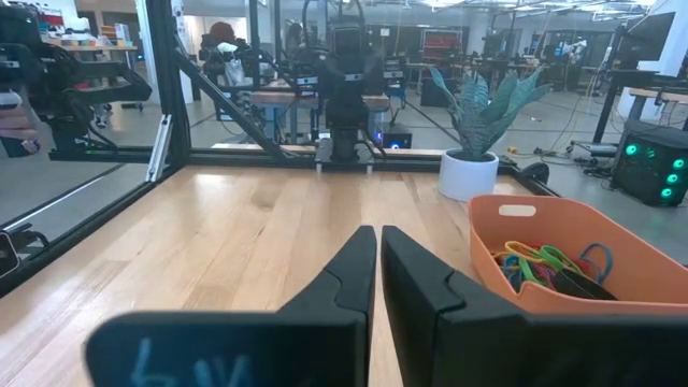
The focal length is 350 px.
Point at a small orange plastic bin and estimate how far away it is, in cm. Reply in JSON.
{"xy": [557, 221], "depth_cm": 43.3}
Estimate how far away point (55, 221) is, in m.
0.508
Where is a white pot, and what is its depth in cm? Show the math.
Location: (467, 176)
Opposite edges: (439, 173), (496, 177)
Apparent size = sqrt((496 - 439)^2 + (177 - 173)^2) = 57 px
Actual size: about 9.8 cm
Depth = focal length * actual size / apparent size = 350 * 9.8 / 57 = 60.2 cm
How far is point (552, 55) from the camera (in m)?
3.554
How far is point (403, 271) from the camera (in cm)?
8.2
